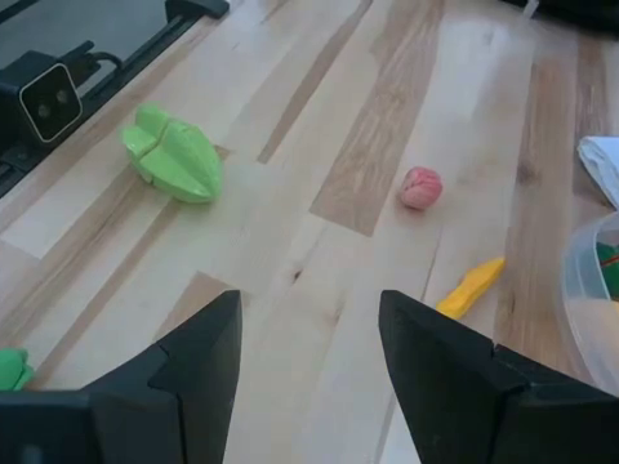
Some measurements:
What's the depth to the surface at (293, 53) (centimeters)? ~39.3 centimeters
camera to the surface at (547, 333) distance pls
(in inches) ~10.4 inches
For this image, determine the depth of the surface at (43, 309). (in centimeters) ~22.0 centimeters
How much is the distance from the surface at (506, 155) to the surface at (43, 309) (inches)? ~13.8 inches
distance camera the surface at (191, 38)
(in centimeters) ~38.4 centimeters
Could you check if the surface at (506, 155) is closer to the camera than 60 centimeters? yes
